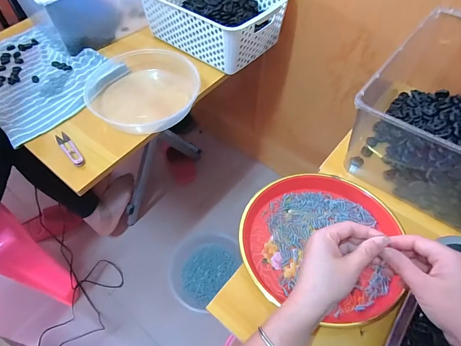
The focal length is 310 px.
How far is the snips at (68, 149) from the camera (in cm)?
57.8
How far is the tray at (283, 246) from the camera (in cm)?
44.6
